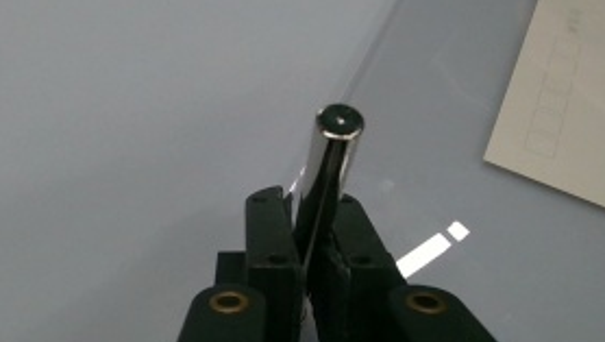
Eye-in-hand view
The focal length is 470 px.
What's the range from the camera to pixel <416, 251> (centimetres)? 13.0
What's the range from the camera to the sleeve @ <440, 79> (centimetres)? 17.2
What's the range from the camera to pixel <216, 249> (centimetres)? 12.4
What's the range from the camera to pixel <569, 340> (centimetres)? 11.9
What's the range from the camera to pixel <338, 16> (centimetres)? 19.0
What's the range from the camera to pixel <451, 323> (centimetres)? 7.2
